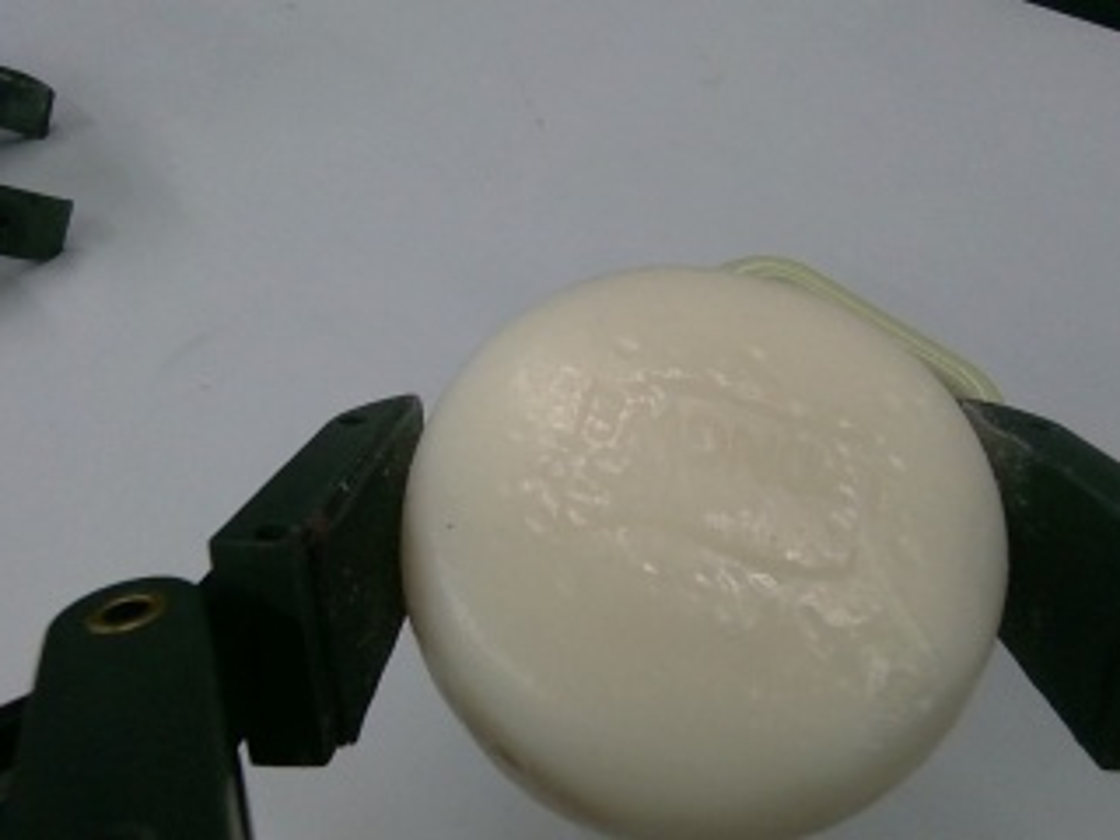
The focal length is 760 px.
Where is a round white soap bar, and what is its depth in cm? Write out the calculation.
Pixel: (701, 551)
Endpoints: (407, 553), (1002, 553)
Size in the image = 1002 - 407 = 595 px
Real size ≈ 6.1 cm
Distance from the camera = focal length · real size / size in the image = 760 · 6.1 / 595 = 7.8 cm
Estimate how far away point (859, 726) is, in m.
0.068
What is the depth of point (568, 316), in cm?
8.8
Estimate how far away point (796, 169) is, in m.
0.270
